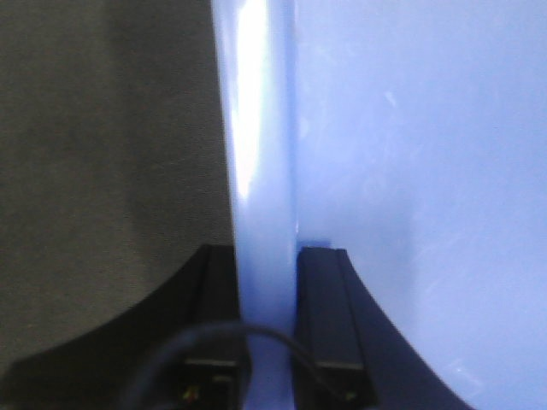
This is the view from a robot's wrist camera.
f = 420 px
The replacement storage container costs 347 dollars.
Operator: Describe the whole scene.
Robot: A black two-fingered gripper reaches in from the bottom of the view, with its fingers on either side of a shiny, pale blue rim. To the right of the rim is a smooth pale blue surface, and to the left is a dark grey textured surface. A blurry dark cable curves across the front of the gripper.
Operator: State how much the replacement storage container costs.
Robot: The replacement storage container costs 347 dollars.
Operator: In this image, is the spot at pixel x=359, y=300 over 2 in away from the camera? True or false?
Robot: true
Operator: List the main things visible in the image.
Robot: Pale blue container, black gripper, dark grey surface
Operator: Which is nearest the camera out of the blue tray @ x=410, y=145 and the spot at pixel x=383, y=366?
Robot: the spot at pixel x=383, y=366
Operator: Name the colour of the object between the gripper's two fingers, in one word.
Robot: Blue
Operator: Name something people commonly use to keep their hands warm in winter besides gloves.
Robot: Mittens
